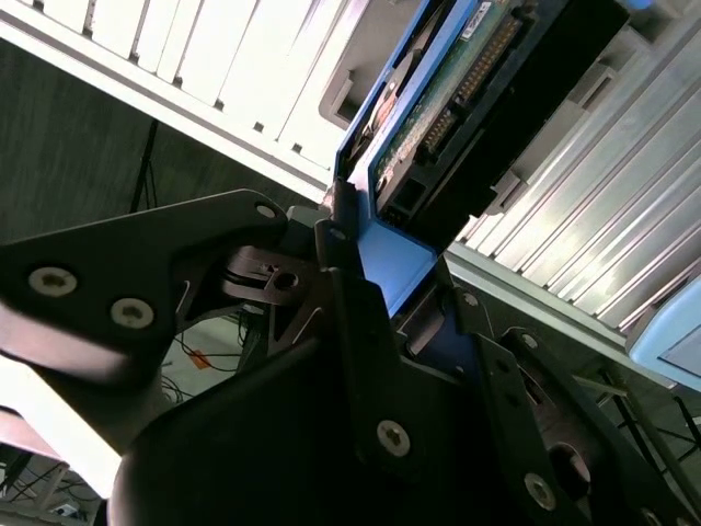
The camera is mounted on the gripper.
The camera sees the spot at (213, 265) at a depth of 0.103 m.
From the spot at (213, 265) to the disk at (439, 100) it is 0.077 m.
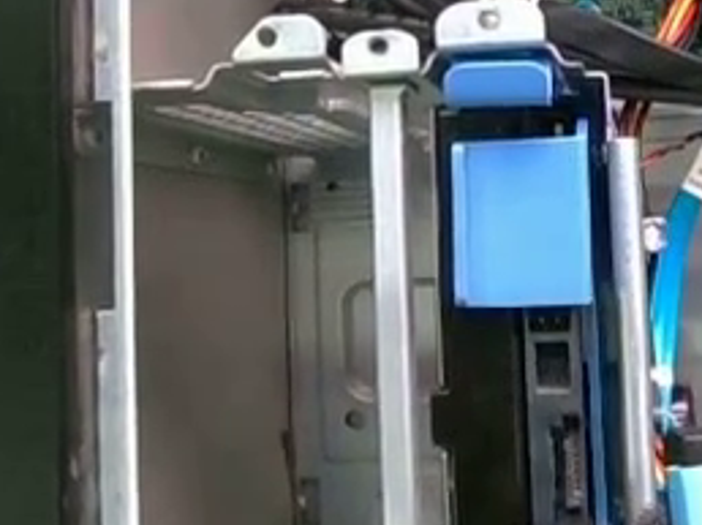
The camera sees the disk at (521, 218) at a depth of 0.166 m.
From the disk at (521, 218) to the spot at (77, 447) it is 0.074 m.
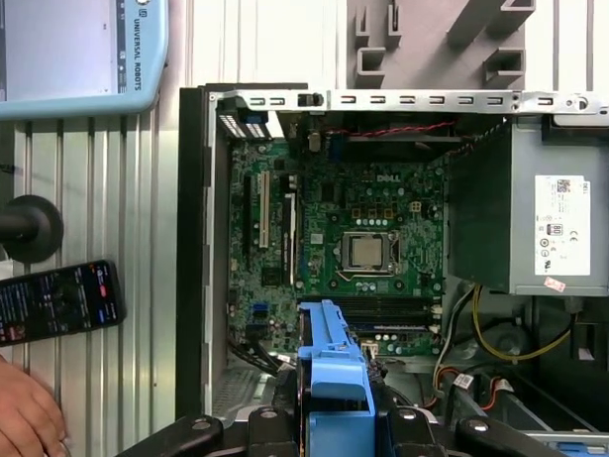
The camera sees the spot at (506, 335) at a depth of 0.445 m.
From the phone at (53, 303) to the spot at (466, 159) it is 0.495 m.
